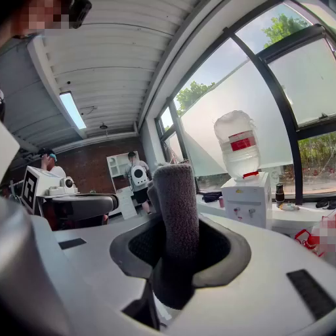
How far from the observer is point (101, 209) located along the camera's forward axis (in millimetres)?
129

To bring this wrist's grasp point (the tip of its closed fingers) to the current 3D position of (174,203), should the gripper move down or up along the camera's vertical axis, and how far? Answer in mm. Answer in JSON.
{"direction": "up", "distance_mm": 24}

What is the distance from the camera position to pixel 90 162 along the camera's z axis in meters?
2.810

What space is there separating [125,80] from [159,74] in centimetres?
69.6

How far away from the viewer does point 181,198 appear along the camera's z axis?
74 millimetres

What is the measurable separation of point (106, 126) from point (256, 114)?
9.876 ft

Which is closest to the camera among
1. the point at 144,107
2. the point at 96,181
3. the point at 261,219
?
the point at 261,219

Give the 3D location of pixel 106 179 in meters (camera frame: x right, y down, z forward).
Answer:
(-1.974, 0.369, 2.995)

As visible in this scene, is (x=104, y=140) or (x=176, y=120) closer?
(x=176, y=120)

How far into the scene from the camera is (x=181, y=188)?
0.246ft

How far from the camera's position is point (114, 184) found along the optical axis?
10.063 feet

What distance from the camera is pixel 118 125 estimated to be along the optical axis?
3.048m

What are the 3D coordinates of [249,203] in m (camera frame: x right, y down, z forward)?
(0.509, 0.229, 0.487)

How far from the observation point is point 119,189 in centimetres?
315.4

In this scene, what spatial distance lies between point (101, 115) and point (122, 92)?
0.905 m

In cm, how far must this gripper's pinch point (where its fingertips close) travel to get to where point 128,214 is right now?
313.5

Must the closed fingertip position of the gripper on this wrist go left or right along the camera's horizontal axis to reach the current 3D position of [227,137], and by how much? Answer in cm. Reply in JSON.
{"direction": "right", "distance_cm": 37.6}

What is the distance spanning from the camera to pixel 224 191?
0.642 metres

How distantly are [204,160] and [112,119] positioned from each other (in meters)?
2.815

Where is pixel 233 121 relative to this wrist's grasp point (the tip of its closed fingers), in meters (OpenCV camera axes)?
(0.397, -0.345, 0.401)

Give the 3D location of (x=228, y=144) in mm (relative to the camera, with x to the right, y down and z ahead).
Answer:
(394, -158, 567)

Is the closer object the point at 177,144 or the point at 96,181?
the point at 177,144

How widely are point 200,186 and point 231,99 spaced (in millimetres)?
1651

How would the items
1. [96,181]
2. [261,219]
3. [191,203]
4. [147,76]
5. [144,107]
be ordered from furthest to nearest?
[96,181] → [144,107] → [147,76] → [261,219] → [191,203]

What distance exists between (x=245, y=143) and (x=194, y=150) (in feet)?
4.464

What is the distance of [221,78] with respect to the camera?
2.993ft

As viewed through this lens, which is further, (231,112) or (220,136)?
(220,136)
